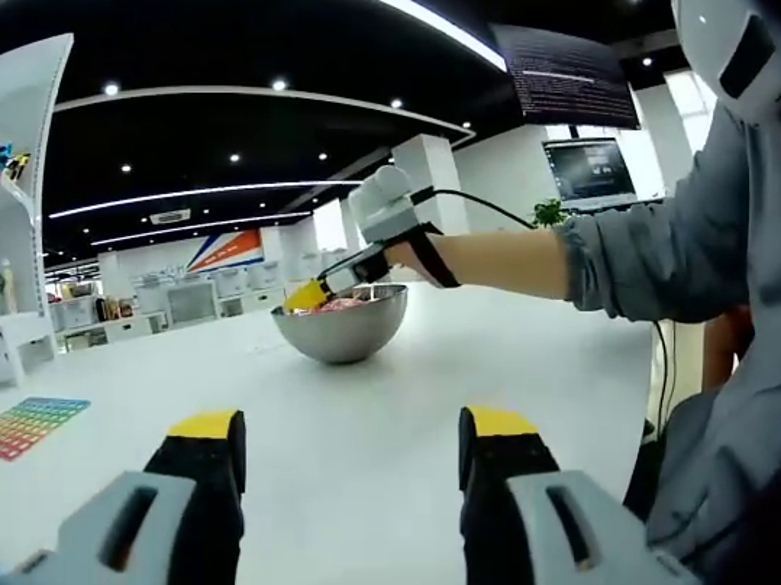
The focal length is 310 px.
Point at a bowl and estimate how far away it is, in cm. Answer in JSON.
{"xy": [344, 336], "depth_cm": 35.8}
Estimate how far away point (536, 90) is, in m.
0.686
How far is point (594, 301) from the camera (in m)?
0.249
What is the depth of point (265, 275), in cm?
256.8
